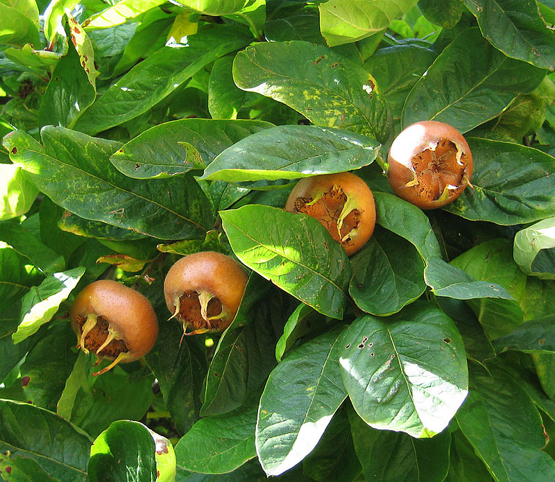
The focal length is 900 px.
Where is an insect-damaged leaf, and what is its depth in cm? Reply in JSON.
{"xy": [406, 369], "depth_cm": 35.4}
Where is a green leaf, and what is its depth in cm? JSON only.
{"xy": [109, 187], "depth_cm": 42.4}
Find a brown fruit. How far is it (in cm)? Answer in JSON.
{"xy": [113, 322], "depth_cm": 41.4}
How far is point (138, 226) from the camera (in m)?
0.419
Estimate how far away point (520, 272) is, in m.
0.412
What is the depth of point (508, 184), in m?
0.417
